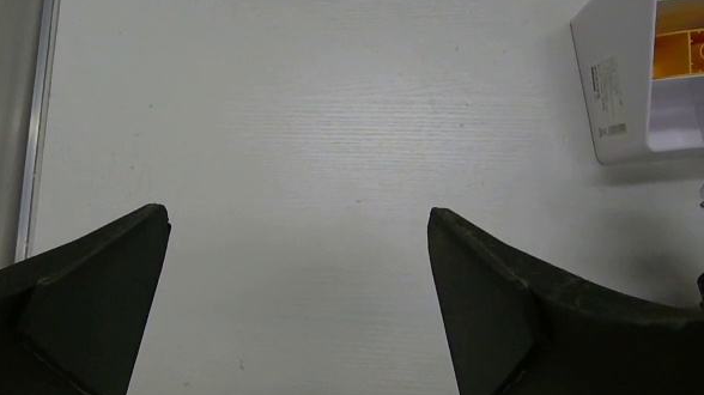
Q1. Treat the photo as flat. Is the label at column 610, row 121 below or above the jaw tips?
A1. Above

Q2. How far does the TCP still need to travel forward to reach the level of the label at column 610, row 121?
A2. Approx. 18.9 cm

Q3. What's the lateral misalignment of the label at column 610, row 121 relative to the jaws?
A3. Right: 24.8 cm

